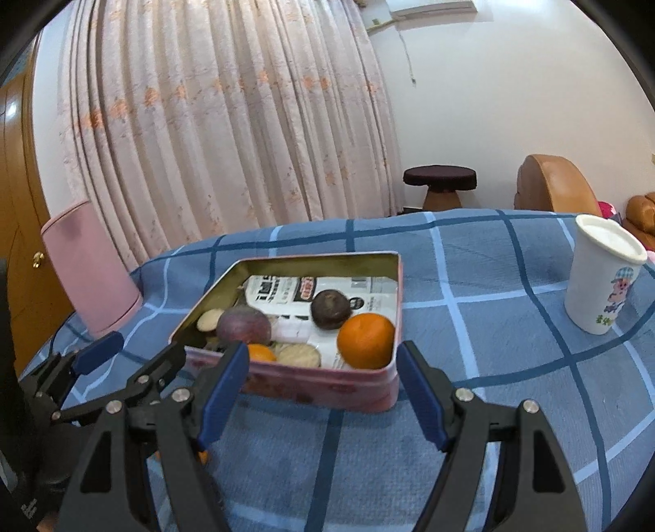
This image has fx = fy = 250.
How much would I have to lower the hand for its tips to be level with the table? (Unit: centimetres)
7.1

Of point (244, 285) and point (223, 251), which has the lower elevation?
point (244, 285)

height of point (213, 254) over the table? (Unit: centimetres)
4.7

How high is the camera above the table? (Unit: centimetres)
16.9

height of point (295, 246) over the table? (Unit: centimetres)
4.3

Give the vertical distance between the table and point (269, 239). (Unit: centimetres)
5.4

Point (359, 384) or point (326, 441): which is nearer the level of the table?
point (326, 441)

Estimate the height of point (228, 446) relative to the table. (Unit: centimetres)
0.0

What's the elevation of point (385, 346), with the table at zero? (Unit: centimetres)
2.9

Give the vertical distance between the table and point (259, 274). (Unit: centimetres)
2.4

